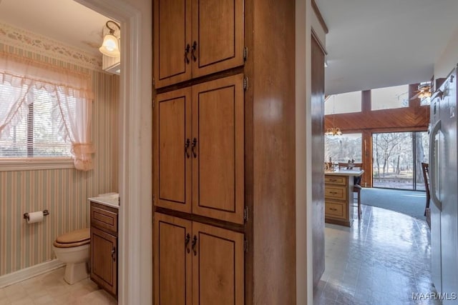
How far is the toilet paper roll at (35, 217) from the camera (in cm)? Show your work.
Opposite edges: (27, 219), (44, 216)
Real size ≈ 17.4 cm
Apparent size = √((44 - 27)² + (219 - 216)²) = 17 px
Focal length ≈ 220 px
Depth = focal length × real size / apparent size = 220 × 17.4 / 17 = 225.2 cm
